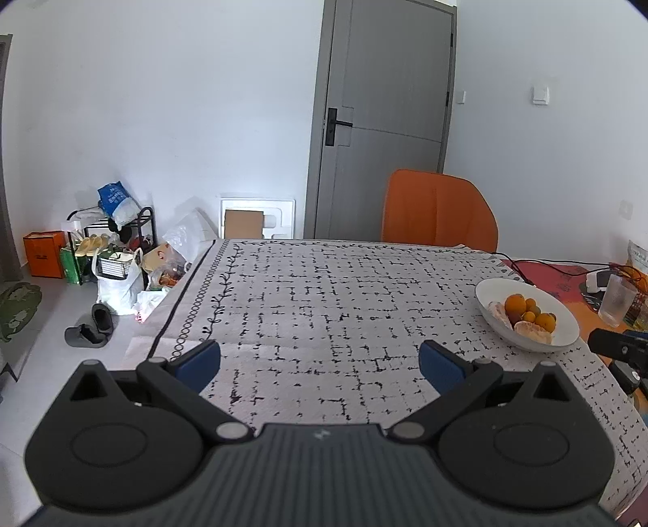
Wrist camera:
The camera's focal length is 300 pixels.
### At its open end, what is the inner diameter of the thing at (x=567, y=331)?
7.4in.

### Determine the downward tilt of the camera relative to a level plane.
25°.

